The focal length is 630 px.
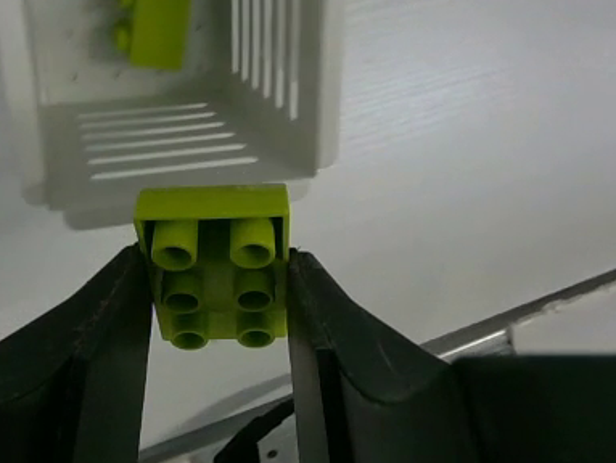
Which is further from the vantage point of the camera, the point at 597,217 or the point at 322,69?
the point at 597,217

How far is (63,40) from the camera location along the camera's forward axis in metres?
0.233

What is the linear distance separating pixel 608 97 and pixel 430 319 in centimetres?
15.5

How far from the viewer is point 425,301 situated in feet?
1.202

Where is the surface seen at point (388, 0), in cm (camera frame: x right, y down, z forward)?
(3.6, -10.3, 27.8)

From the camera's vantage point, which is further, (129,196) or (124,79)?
(124,79)

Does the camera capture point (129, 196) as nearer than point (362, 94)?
Yes

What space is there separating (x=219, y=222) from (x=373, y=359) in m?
0.059

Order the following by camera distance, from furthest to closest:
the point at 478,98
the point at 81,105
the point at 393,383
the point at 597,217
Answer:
the point at 597,217 > the point at 478,98 > the point at 81,105 > the point at 393,383

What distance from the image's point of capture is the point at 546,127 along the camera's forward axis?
343 millimetres

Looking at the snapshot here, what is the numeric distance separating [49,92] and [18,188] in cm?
4.4

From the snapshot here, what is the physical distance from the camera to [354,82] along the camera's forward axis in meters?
0.290

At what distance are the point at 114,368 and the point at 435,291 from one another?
0.907ft

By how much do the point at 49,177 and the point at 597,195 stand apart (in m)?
0.316

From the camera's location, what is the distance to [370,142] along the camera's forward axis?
306 mm

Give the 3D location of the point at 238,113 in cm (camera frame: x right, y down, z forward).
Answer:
(-2.6, -4.5, 23.4)

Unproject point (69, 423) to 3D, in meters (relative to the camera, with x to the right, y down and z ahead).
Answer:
(-0.032, 0.026, 0.084)

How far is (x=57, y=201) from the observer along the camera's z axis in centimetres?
16.3

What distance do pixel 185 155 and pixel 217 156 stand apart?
1.0 cm

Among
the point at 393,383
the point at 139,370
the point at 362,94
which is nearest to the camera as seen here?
the point at 393,383

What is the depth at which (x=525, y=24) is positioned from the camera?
30.9 cm

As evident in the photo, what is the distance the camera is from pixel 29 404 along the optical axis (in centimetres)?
6.8

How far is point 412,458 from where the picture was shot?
5.2cm
